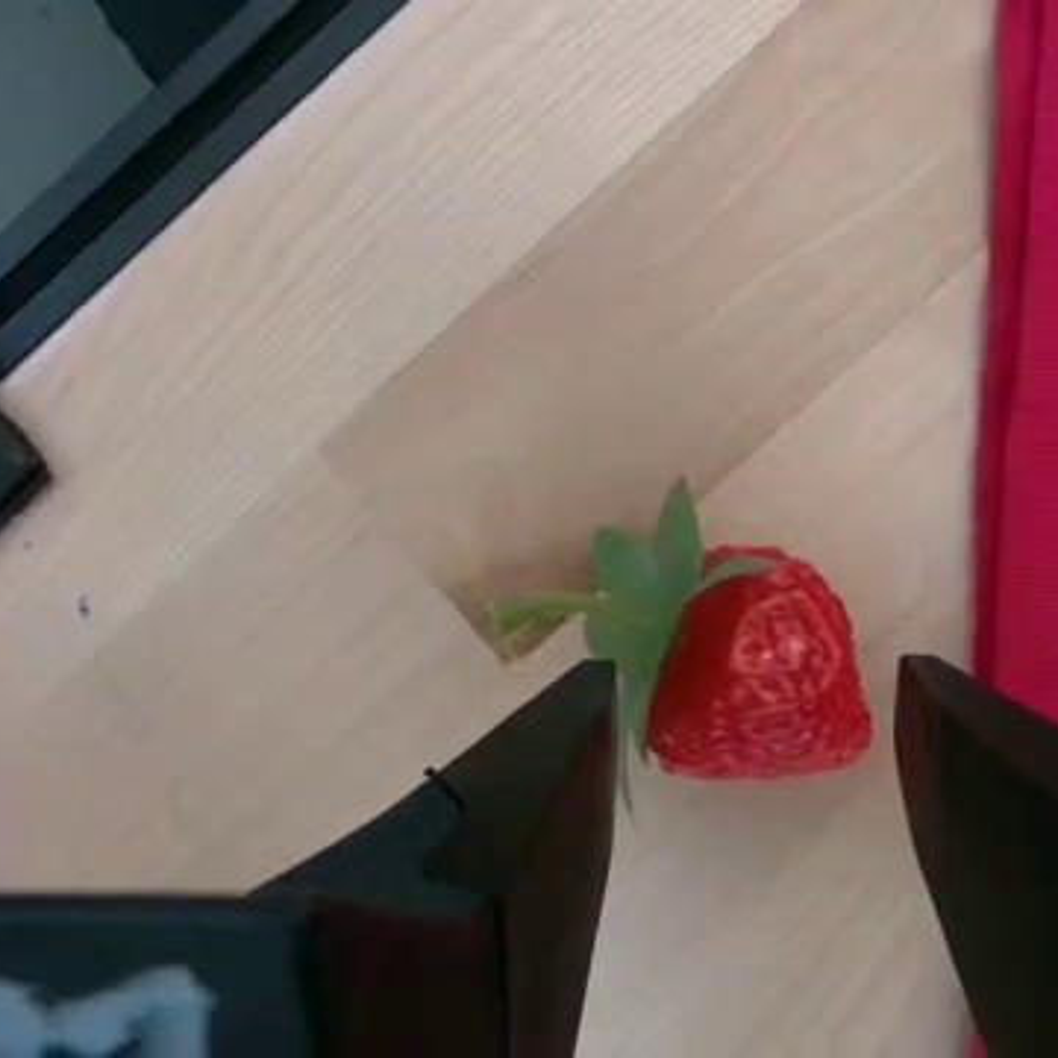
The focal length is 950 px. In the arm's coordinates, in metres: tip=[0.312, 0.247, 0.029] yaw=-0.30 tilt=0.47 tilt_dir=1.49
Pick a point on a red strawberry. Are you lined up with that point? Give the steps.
Red strawberry: at (759, 703)
Where the gripper would land: (754, 695)
Error right in the picture ≈ 0.001 m
Error up in the picture ≈ -0.002 m
Picture right, in the arm's axes = (cos(yaw), sin(yaw)) = (cos(-0.30), sin(-0.30)) = (0.955, -0.296)
Picture up, in the arm's axes = (-sin(yaw), cos(yaw)) = (0.296, 0.955)
Move = error right × picture right + error up × picture up = 0.001 × (0.955, -0.296) + (-0.002) × (0.296, 0.955) = (0.000, -0.002) m
Target = tip + move = (0.312, 0.247) + (0.000, -0.002) = (0.312, 0.245) m
Distance to move = √(0.000² + (-0.002)²) = 0.002 m
Lined up (within 0.02 m)? 0.002 < 0.02, so yes
